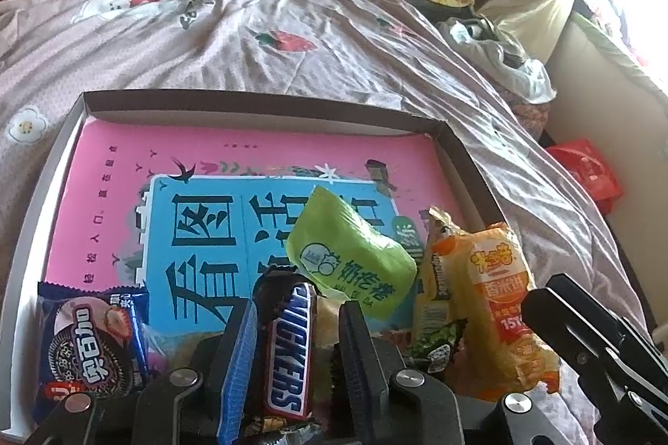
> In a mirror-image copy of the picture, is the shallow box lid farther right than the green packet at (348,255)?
Yes
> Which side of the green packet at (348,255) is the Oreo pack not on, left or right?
Right
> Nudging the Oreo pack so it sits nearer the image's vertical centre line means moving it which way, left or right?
Right
